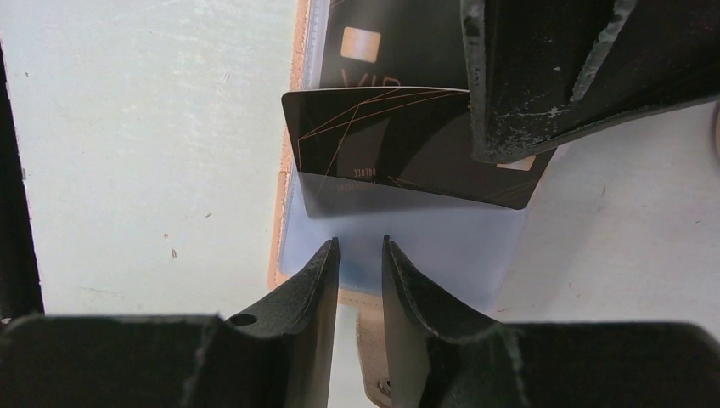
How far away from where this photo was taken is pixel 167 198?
14.4cm

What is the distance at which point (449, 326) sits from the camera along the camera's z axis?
0.069 meters

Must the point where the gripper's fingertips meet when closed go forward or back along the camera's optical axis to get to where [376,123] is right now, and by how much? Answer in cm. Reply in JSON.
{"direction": "back", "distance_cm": 2.1}

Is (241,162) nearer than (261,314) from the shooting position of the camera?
No

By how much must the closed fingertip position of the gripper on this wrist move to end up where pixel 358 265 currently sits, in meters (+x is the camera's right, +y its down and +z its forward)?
(0.000, 0.010, 0.011)

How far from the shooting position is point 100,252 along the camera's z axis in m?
0.153

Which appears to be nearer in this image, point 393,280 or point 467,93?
point 393,280

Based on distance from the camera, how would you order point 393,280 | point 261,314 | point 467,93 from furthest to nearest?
point 467,93 → point 393,280 → point 261,314

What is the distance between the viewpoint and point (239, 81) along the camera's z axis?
0.127 metres

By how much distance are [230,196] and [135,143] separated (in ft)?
0.127

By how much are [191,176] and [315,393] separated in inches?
3.91

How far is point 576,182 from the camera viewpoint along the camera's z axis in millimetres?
152

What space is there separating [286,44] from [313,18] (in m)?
0.013

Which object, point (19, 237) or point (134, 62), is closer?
point (134, 62)

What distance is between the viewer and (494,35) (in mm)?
73

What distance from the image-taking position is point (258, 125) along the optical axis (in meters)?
0.134

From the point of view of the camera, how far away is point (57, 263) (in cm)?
15.4

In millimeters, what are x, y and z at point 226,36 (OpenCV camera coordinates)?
(-46, -56, 121)

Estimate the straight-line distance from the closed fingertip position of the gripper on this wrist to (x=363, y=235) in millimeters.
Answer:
6

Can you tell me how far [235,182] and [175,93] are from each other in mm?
38

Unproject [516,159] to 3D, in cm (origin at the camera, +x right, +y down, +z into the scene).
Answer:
(4.7, -1.4, 11.1)

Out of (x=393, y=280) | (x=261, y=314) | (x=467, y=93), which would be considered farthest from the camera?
(x=467, y=93)

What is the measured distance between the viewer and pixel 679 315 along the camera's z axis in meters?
0.188

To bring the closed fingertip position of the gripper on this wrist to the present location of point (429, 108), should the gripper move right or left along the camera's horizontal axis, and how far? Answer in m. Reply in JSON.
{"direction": "right", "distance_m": 0.024}

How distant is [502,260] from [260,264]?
108 millimetres

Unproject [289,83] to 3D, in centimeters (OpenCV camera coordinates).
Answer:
(-2.6, -4.2, 12.9)

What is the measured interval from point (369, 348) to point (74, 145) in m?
0.140
